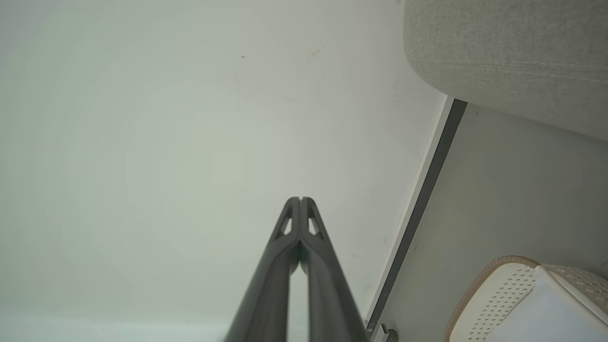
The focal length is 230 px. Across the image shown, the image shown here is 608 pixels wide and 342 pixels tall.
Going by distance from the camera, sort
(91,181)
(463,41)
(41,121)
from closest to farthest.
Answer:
(463,41) < (41,121) < (91,181)

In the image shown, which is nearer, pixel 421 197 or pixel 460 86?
pixel 460 86

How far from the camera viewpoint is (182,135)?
24.15 inches

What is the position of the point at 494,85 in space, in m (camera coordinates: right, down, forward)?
(0.183, -0.099, 0.214)

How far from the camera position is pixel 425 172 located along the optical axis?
70.6 cm

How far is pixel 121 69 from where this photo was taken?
1.728 ft

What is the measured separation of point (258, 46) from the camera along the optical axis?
52.7cm

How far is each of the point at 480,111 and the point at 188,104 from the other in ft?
2.419

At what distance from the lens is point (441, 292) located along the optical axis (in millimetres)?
692

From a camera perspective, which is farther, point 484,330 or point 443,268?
point 443,268

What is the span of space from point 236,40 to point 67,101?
447mm

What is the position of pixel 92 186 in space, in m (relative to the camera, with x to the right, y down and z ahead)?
(-0.610, -0.007, 0.661)

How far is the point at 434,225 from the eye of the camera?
2.423ft

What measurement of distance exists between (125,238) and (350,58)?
872mm

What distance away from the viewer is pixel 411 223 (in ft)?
2.641

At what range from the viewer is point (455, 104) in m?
0.612

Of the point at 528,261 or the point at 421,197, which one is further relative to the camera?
the point at 421,197

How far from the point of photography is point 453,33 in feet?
0.741

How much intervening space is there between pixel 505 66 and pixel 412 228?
28.01 inches

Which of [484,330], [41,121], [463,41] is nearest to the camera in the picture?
[463,41]

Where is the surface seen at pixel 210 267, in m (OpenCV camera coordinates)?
(-0.338, 0.285, 0.849)

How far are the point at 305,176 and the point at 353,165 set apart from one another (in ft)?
0.480

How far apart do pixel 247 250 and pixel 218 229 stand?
129 mm
